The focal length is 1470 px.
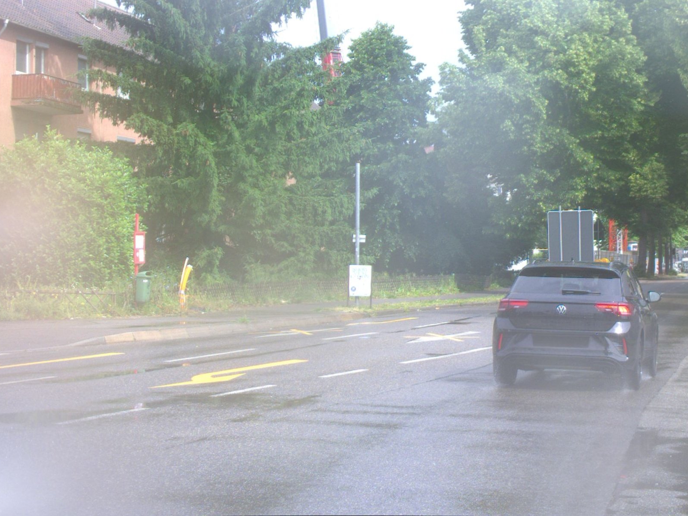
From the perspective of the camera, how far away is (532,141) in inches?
2193

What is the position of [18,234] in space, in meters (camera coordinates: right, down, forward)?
(-9.63, -0.70, 43.49)

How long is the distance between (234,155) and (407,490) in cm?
3761

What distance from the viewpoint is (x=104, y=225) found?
144 ft

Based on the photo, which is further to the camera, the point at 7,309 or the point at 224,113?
the point at 224,113

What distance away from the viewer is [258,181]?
46628mm

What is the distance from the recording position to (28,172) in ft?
144

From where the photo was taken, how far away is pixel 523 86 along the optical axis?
55357 millimetres

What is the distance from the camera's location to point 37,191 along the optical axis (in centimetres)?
4371

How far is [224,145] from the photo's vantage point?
1844 inches

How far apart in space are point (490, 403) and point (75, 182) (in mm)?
28608

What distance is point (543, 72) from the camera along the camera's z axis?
57.6 m

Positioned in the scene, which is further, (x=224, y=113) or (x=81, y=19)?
(x=81, y=19)

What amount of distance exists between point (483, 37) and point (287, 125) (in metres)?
25.3

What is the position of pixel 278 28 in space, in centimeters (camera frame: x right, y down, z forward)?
(-216, -754, 4862)

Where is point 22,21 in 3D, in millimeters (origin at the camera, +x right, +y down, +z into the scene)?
(-10662, -7790, 48791)

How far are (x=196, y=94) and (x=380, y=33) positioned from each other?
24.4m

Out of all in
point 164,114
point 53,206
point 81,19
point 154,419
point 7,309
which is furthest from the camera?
point 81,19

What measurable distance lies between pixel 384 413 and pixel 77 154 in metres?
31.4

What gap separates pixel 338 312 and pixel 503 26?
30.1 m

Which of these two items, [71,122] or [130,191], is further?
[71,122]

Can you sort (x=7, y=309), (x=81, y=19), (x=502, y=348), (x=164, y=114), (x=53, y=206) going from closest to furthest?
1. (x=502, y=348)
2. (x=7, y=309)
3. (x=53, y=206)
4. (x=164, y=114)
5. (x=81, y=19)

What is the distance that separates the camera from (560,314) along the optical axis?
17.0 meters
